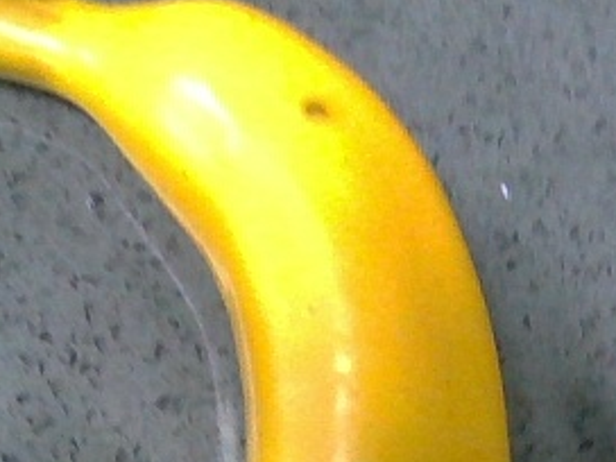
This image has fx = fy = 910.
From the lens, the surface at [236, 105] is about 5 in away.
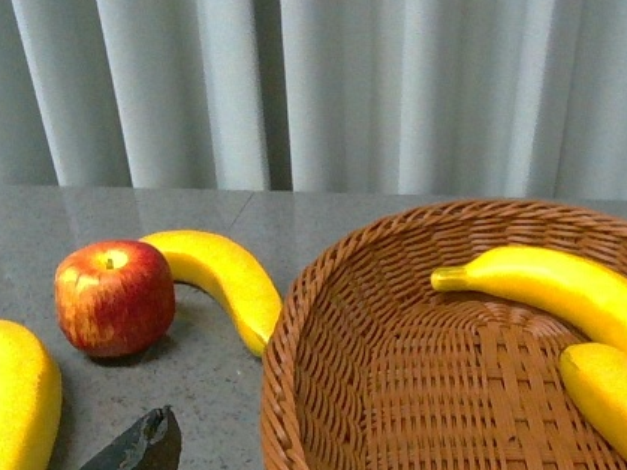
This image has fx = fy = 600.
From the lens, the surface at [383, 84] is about 24 in away.
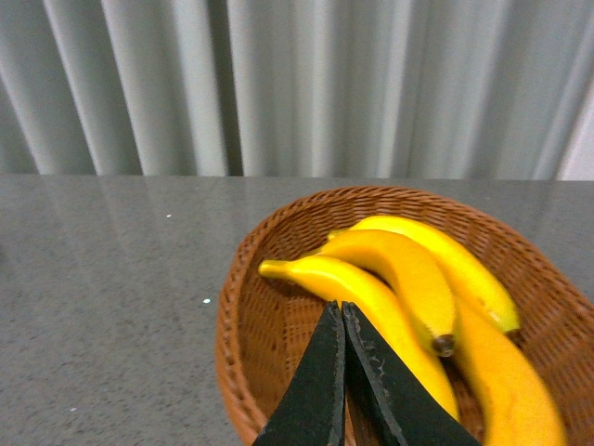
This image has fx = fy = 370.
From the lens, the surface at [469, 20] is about 20 in away.
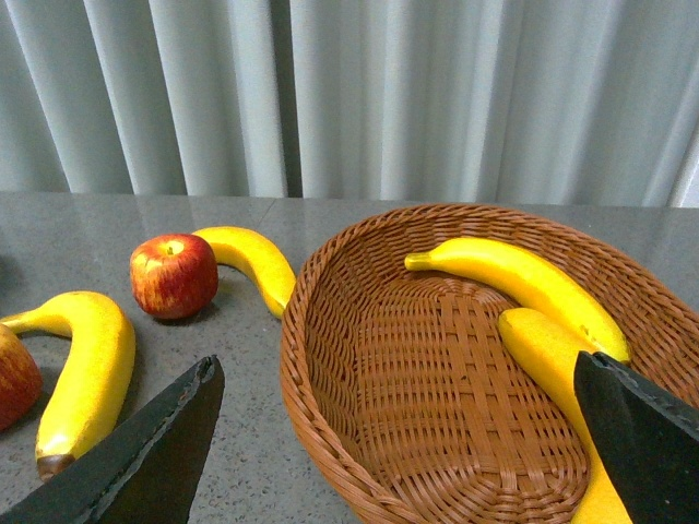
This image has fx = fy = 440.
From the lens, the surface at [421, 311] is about 15 in away.
